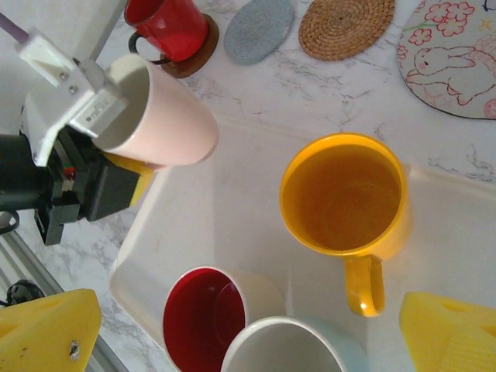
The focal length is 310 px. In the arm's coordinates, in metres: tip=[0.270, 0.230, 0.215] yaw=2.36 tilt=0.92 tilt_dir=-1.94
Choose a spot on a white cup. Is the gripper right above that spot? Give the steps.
White cup: pixel (276, 344)
Going straight down, the gripper lands at: (361, 310)
Gap right in the image ~ -0.055 m
Gap up in the image ~ -0.024 m
Image right, in the arm's axes = (cos(yaw), sin(yaw)) = (cos(2.36), sin(2.36)) = (-0.710, 0.704)
Image up, in the arm's axes = (-sin(yaw), cos(yaw)) = (-0.704, -0.710)
Move = gap right * image right + gap up * image up = -0.055 * (-0.710, 0.704) + (-0.024) * (-0.704, -0.710) = (0.056, -0.022) m
Target = tip + move = (0.270, 0.230) + (0.056, -0.022) = (0.326, 0.208) m
Length of the move = sqrt(0.056**2 + (-0.022)**2) = 0.060 m
Lined up (within 0.02 m)? 0.060 >= 0.02, so no
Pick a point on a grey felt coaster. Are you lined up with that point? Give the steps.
Grey felt coaster: pixel (259, 29)
Going straight down, the gripper lands at: (361, 310)
Gap right in the image ~ -0.083 m
Gap up in the image ~ 0.352 m
Image right, in the arm's axes = (cos(yaw), sin(yaw)) = (cos(2.36), sin(2.36)) = (-0.710, 0.704)
Image up, in the arm's axes = (-sin(yaw), cos(yaw)) = (-0.704, -0.710)
Move = gap right * image right + gap up * image up = -0.083 * (-0.710, 0.704) + 0.352 * (-0.704, -0.710) = (-0.189, -0.308) m
Target = tip + move = (0.270, 0.230) + (-0.189, -0.308) = (0.081, -0.078) m
Length of the move = sqrt((-0.189)**2 + (-0.308)**2) = 0.361 m
Lined up (within 0.02 m)? 0.361 >= 0.02, so no
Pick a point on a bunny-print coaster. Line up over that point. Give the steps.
Bunny-print coaster: pixel (446, 46)
Going straight down, the gripper lands at: (361, 310)
Gap right in the image ~ 0.110 m
Gap up in the image ~ 0.230 m
Image right, in the arm's axes = (cos(yaw), sin(yaw)) = (cos(2.36), sin(2.36)) = (-0.710, 0.704)
Image up, in the arm's axes = (-sin(yaw), cos(yaw)) = (-0.704, -0.710)
Move = gap right * image right + gap up * image up = 0.110 * (-0.710, 0.704) + 0.230 * (-0.704, -0.710) = (-0.240, -0.086) m
Target = tip + move = (0.270, 0.230) + (-0.240, -0.086) = (0.030, 0.144) m
Length of the move = sqrt((-0.240)**2 + (-0.086)**2) = 0.255 m
Lined up before the move (within 0.02 m)? 0.255 >= 0.02, so no
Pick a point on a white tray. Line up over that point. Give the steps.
White tray: pixel (209, 212)
Going straight down, the gripper lands at: (361, 310)
Gap right in the image ~ -0.159 m
Gap up in the image ~ 0.109 m
Image right, in the arm's axes = (cos(yaw), sin(yaw)) = (cos(2.36), sin(2.36)) = (-0.710, 0.704)
Image up, in the arm's axes = (-sin(yaw), cos(yaw)) = (-0.704, -0.710)
Move = gap right * image right + gap up * image up = -0.159 * (-0.710, 0.704) + 0.109 * (-0.704, -0.710) = (0.036, -0.189) m
Target = tip + move = (0.270, 0.230) + (0.036, -0.189) = (0.306, 0.041) m
Length of the move = sqrt(0.036**2 + (-0.189)**2) = 0.192 m
Lined up before the move (within 0.02 m)? 0.192 >= 0.02, so no
